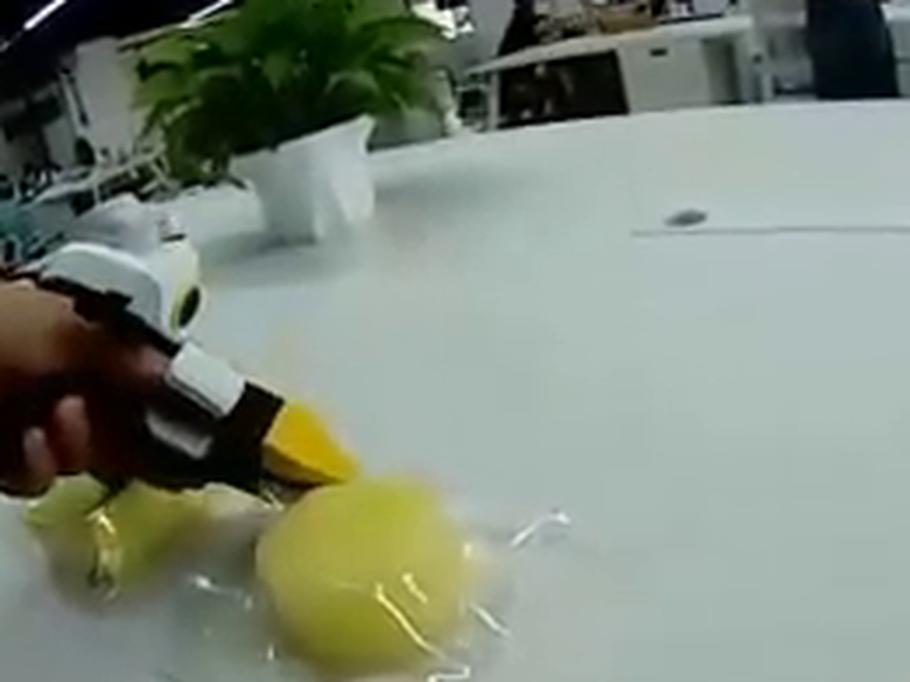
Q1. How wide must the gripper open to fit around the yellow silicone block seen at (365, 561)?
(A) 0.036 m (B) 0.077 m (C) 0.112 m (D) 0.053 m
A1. B

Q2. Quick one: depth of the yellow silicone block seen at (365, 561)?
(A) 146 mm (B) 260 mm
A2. B

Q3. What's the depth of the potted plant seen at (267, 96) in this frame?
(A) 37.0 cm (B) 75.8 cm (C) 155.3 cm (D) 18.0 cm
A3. B

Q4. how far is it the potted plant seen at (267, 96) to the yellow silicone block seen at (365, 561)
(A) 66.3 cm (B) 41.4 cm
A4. A

